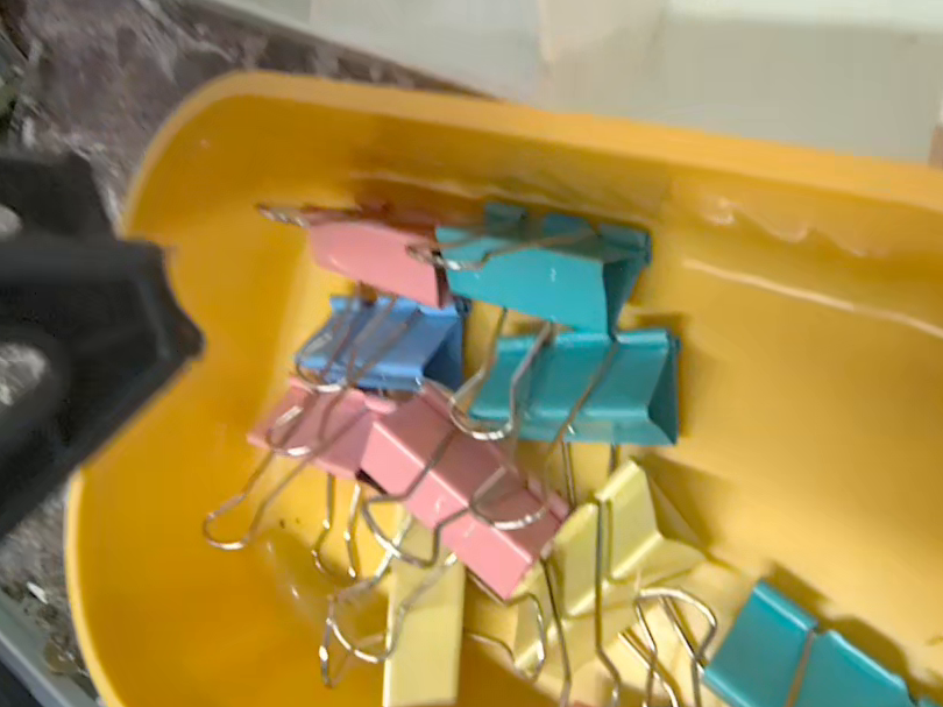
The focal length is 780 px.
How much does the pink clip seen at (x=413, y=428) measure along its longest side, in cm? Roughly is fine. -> The real-world length of the pink clip seen at (x=413, y=428) comes to approximately 5 cm.
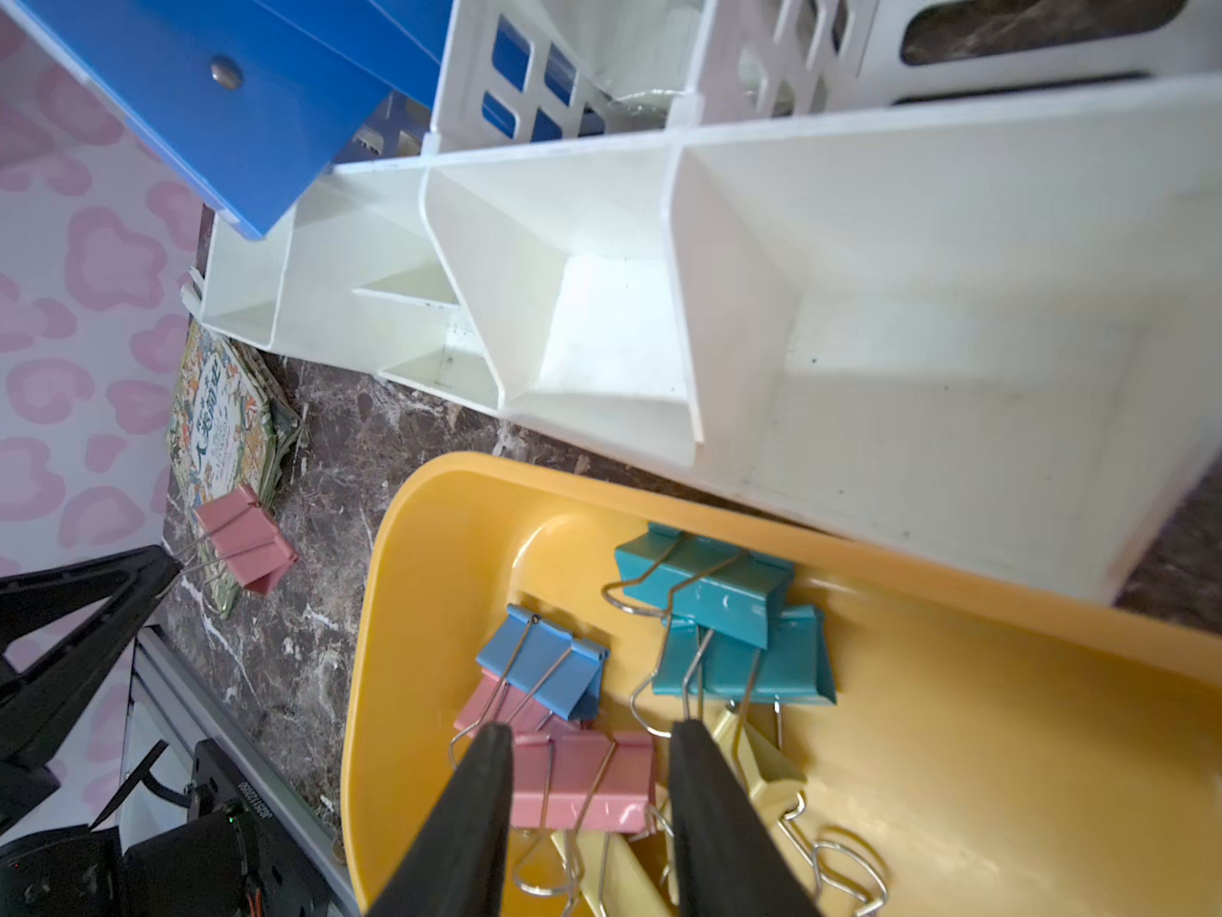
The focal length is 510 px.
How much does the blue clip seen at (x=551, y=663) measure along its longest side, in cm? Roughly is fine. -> The real-world length of the blue clip seen at (x=551, y=663) comes to approximately 5 cm.
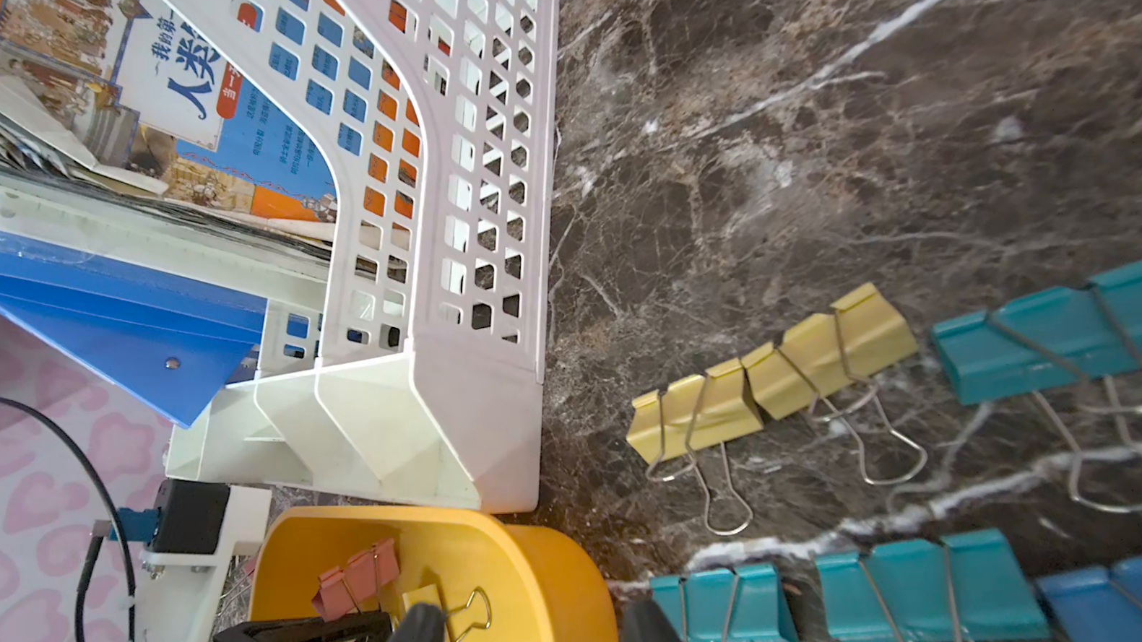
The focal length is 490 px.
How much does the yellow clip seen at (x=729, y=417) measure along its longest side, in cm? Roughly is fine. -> The real-world length of the yellow clip seen at (x=729, y=417) comes to approximately 5 cm.
